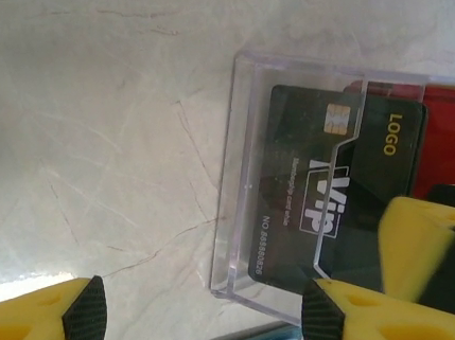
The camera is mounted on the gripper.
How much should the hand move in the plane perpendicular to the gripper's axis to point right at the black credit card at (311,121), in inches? right: 1.7 inches and up: 0.3 inches
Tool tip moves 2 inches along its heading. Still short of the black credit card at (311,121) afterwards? yes
